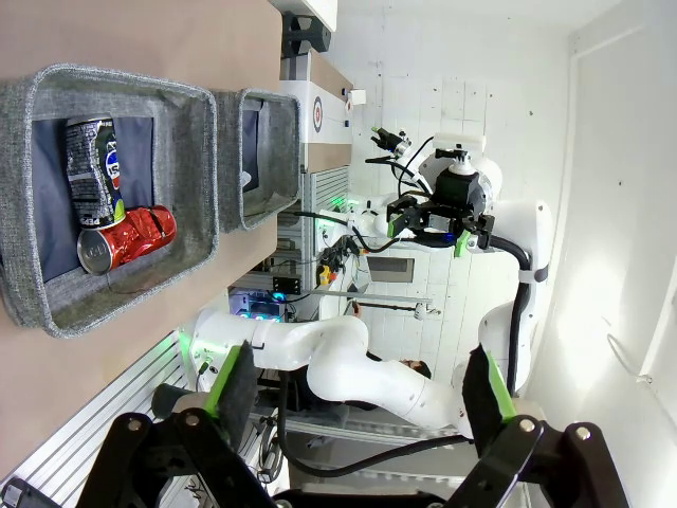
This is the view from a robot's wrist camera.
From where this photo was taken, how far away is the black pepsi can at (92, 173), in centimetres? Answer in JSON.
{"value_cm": 30.1}
